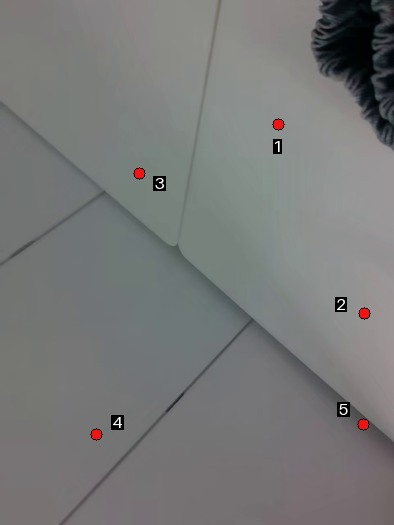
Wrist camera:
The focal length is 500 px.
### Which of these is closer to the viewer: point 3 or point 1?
Point 1

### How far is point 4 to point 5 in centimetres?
43.8 centimetres

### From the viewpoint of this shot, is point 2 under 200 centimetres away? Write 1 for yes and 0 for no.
1

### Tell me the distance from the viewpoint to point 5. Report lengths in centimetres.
83.7 centimetres

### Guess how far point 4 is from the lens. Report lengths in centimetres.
75.2 centimetres

